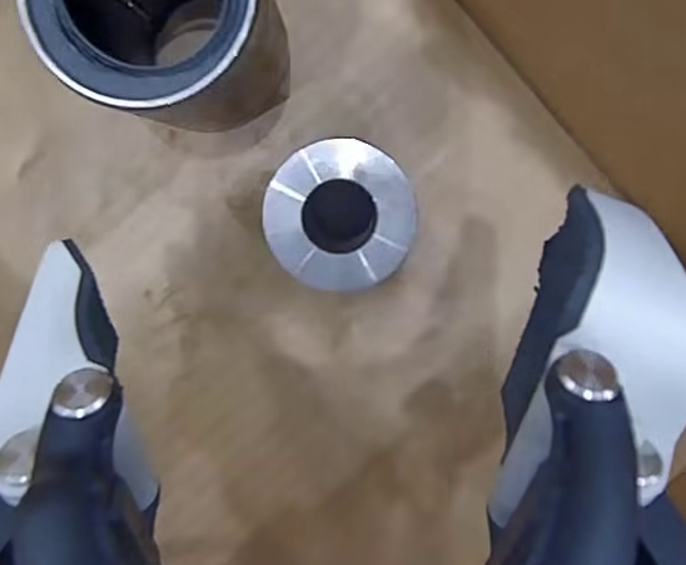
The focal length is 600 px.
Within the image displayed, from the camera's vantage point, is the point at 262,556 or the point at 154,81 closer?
the point at 154,81

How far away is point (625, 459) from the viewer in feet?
0.245

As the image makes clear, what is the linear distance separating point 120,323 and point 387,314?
8.8 centimetres

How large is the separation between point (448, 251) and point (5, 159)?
148 millimetres

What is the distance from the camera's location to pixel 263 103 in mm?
177

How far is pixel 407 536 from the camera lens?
21.3 centimetres

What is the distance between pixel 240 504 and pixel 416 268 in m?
0.101

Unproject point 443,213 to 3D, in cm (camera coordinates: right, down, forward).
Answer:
(3.0, -2.3, 19.1)

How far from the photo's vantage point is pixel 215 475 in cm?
20.9

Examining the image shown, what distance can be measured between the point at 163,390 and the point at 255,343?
0.116ft

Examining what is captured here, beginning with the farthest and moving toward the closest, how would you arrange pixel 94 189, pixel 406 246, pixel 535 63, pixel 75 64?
pixel 94 189, pixel 535 63, pixel 406 246, pixel 75 64

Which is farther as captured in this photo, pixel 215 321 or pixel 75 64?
pixel 215 321

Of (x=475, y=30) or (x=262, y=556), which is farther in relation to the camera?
(x=262, y=556)

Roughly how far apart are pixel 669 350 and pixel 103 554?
0.077m

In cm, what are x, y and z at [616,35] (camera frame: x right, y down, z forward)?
(5.7, -5.2, 12.1)

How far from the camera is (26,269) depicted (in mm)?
198

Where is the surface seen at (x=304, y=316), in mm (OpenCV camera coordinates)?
(-14, 11, 199)

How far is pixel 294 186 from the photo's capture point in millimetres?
142

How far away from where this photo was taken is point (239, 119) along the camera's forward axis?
17.7 centimetres

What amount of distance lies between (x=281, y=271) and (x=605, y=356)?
126mm

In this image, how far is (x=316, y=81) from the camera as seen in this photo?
0.607ft

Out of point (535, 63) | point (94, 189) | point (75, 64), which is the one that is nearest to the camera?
point (75, 64)

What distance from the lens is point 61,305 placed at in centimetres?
9.8
